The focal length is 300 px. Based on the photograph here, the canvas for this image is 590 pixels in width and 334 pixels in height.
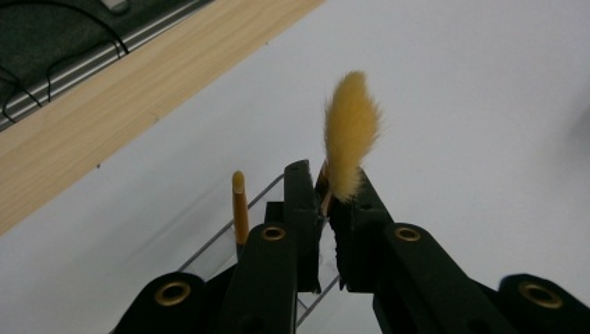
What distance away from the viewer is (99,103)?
0.966 ft

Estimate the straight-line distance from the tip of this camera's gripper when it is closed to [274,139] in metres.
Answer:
0.171

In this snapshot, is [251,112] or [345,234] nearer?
[345,234]

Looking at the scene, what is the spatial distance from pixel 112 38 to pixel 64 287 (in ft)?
3.584

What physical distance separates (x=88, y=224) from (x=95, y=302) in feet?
0.194

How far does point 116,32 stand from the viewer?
105.6 centimetres

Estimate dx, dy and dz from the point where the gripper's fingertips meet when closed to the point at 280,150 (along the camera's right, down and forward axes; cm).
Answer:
(-2.3, -2.1, 16.3)

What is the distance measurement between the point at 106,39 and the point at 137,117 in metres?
0.986

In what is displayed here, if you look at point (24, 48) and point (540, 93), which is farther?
point (24, 48)

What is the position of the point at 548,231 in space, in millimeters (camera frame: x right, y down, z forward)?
(237, 61, 277)

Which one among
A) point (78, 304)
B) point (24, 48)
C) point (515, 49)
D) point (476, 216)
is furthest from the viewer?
point (24, 48)

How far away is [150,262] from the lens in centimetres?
23.3

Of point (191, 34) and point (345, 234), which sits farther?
point (191, 34)

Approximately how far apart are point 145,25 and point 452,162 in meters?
1.166

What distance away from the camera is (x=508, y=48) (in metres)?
0.350

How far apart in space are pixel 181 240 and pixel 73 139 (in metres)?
0.149

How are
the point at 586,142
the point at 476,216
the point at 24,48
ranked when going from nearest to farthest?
the point at 476,216 → the point at 586,142 → the point at 24,48

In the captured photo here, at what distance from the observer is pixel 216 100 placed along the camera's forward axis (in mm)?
286

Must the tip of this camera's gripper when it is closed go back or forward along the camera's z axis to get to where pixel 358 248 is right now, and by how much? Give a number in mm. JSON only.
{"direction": "back", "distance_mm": 32}

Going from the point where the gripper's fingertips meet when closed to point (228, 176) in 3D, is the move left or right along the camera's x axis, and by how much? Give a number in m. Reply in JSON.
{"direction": "left", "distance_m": 0.067}

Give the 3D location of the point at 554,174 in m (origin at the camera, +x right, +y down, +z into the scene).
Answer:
(0.261, 0.008, 0.299)

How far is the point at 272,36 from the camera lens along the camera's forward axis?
1.127ft

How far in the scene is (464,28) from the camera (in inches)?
13.88

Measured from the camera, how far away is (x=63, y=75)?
98.4 cm

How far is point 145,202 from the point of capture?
0.248 meters

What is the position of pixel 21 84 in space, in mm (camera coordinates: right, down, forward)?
(-869, -263, 955)

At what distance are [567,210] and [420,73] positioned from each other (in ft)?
0.635
